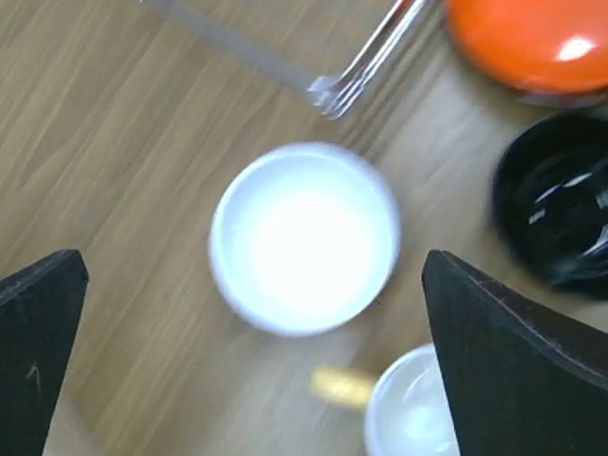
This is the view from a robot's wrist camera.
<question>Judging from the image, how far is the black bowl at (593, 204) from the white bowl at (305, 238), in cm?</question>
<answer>18.7 cm</answer>
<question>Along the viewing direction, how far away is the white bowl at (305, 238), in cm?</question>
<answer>42.5 cm</answer>
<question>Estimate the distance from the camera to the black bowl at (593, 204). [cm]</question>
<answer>39.1 cm</answer>
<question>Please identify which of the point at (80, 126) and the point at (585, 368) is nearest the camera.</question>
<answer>The point at (585, 368)</answer>
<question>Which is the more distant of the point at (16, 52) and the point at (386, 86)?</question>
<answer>The point at (16, 52)</answer>
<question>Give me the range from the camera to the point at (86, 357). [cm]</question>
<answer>45.7 cm</answer>
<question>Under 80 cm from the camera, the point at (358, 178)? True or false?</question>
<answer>True</answer>
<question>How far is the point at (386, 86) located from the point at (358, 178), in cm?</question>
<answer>9.2 cm</answer>
